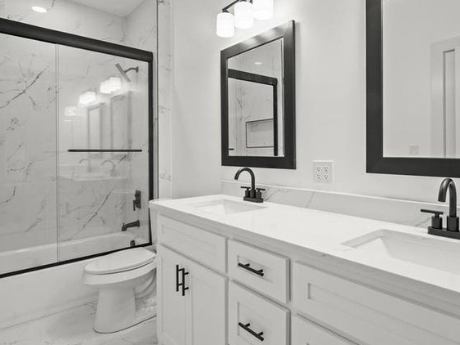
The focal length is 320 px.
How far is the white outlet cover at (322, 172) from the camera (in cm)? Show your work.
Edge pixels: (322, 160), (322, 184)
Physical span ≈ 11.4 cm
Span in the image = 184 - 160 = 24 px
Distance from the camera = focal length × physical span / span in the image = 320 × 11.4 / 24 = 152.0 cm
